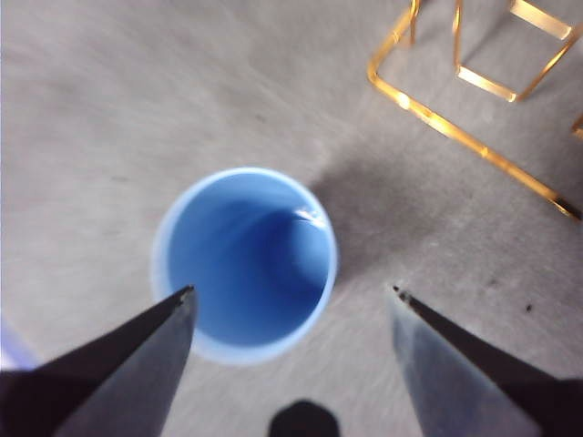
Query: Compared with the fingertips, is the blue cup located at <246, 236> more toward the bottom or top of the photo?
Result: top
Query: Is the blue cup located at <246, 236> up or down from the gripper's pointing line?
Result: down
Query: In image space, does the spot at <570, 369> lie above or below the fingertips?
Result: below
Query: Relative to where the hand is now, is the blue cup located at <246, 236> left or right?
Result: left
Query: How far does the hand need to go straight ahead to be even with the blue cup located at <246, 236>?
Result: 133 mm
